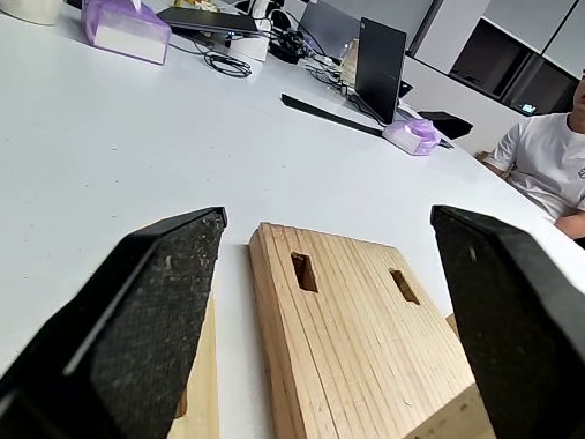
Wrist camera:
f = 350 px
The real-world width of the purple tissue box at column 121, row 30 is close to 7.5 centimetres.
